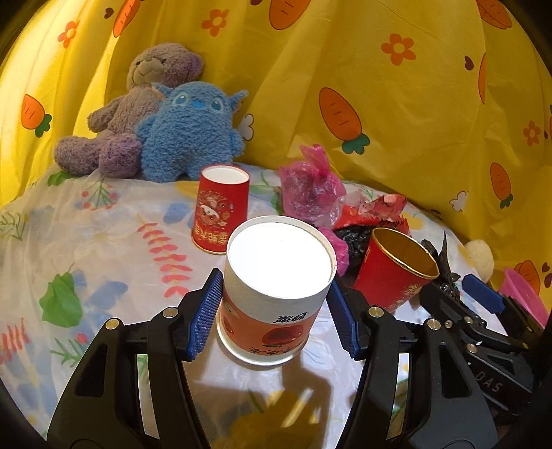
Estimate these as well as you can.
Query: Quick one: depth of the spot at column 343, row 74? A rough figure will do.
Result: 35cm.
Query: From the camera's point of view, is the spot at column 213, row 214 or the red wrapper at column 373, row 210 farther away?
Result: The red wrapper at column 373, row 210.
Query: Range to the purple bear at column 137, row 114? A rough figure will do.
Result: 34cm.
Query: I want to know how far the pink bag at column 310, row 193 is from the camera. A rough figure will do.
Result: 29cm.
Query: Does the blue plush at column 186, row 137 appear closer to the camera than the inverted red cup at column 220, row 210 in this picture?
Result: No.
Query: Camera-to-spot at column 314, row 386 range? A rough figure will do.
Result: 13cm.
